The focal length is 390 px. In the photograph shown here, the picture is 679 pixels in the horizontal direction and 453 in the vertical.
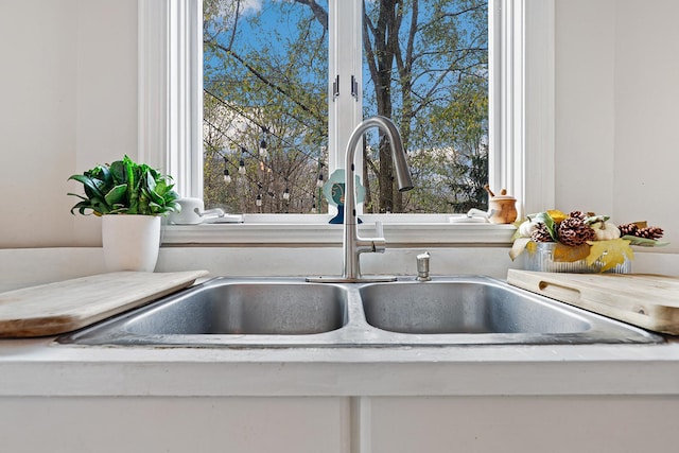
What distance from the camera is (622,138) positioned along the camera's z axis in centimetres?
126

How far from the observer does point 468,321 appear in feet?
3.44

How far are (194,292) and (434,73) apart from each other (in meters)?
1.19

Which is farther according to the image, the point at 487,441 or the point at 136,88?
the point at 136,88

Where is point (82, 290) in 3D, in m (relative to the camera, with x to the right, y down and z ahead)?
(-0.49, 0.12, 0.74)

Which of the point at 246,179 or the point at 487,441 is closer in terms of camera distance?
the point at 487,441

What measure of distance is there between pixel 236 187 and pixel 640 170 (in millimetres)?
1378

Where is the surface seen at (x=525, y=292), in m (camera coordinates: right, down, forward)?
(0.44, 0.16, 0.92)

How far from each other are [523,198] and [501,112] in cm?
36

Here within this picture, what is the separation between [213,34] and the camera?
149 cm

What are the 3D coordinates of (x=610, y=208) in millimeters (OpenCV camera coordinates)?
(898, -60, 1283)

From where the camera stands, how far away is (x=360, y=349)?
478 mm

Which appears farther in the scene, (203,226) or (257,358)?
(203,226)

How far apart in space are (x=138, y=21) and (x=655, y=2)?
164 centimetres

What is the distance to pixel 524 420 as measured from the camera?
1.42 ft

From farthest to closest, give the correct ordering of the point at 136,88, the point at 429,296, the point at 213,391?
the point at 136,88 → the point at 429,296 → the point at 213,391

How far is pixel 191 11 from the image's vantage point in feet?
4.76

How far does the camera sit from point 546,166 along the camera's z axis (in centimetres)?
128

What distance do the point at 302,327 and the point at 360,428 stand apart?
60 centimetres

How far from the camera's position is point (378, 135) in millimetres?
1483

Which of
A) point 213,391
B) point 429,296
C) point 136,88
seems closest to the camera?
point 213,391

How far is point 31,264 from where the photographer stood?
115 centimetres

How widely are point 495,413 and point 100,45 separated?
1502mm
